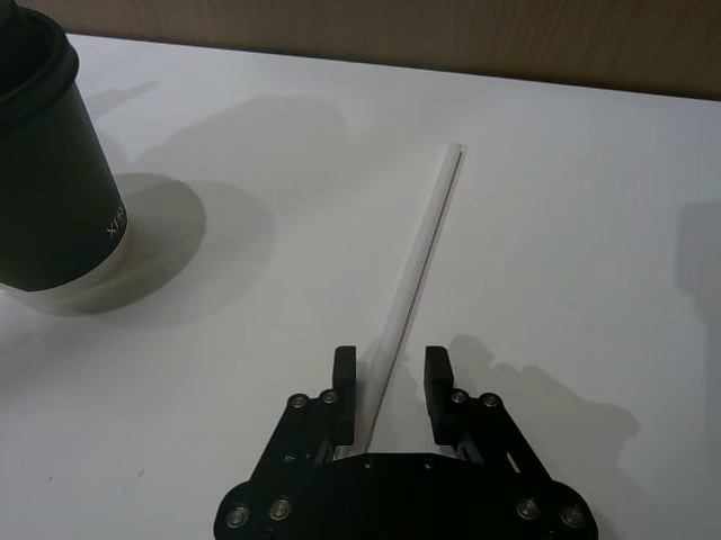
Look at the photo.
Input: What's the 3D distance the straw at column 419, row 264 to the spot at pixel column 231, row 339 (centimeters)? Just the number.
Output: 9.4
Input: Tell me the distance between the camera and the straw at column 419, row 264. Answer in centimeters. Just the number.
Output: 21.8
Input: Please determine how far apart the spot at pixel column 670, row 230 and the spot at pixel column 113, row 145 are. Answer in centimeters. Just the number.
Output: 32.4
